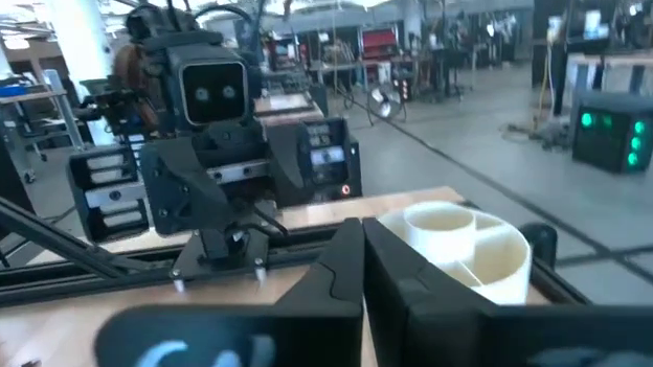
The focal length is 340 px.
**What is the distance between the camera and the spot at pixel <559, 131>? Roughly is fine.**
I'd say 3.6m.

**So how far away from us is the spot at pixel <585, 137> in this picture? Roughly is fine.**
Close to 3.0m.

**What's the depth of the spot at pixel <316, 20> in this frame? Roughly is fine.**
The spot at pixel <316, 20> sits about 4.4m away.

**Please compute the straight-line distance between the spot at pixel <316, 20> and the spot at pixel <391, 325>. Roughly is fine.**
Estimated: 4.8m.

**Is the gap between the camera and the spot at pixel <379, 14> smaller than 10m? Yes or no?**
Yes

